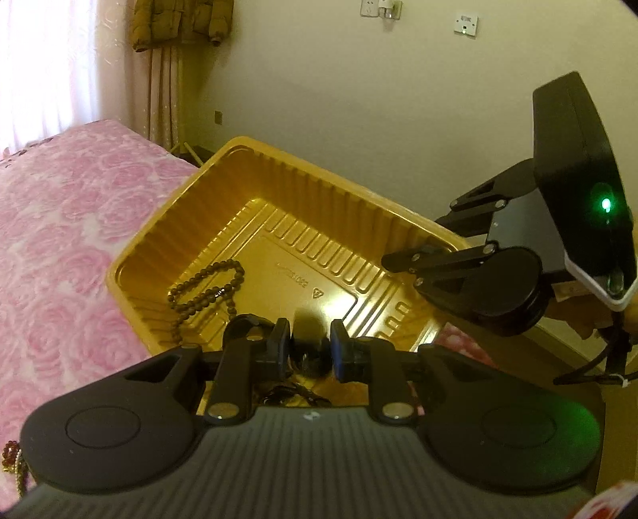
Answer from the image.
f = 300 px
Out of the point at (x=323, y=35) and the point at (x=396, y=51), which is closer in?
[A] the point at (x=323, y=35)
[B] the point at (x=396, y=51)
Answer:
B
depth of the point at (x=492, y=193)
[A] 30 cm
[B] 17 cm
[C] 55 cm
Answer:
B
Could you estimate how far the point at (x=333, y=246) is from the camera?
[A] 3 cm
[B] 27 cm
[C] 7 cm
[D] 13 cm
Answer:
B
